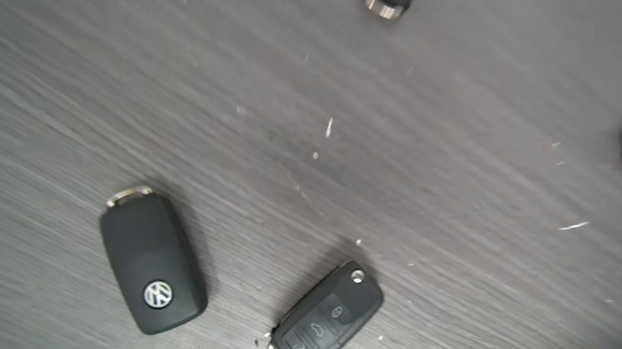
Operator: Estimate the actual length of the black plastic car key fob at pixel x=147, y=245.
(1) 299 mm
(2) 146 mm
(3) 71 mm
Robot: (3) 71 mm
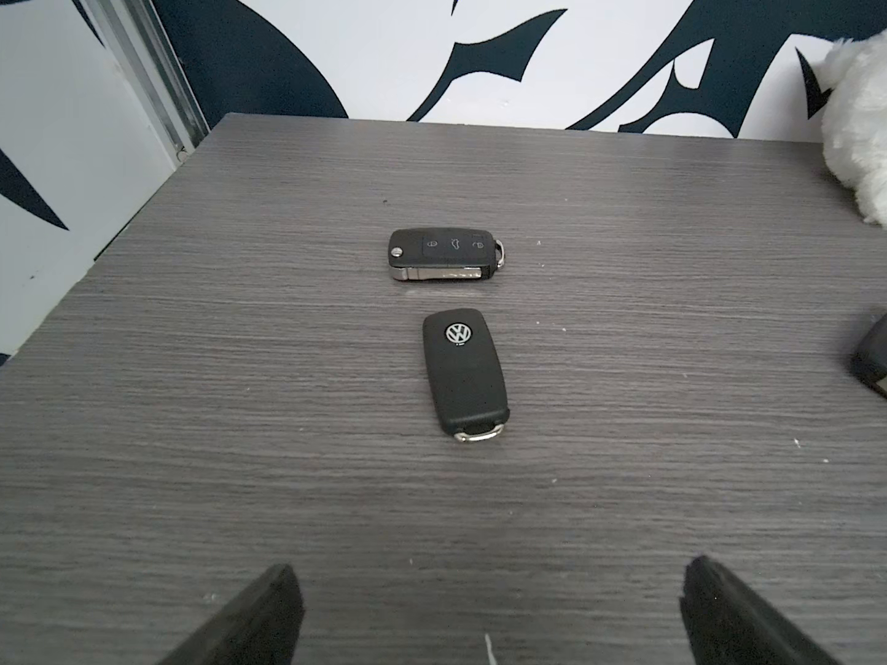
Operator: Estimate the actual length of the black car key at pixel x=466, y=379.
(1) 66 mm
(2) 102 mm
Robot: (1) 66 mm
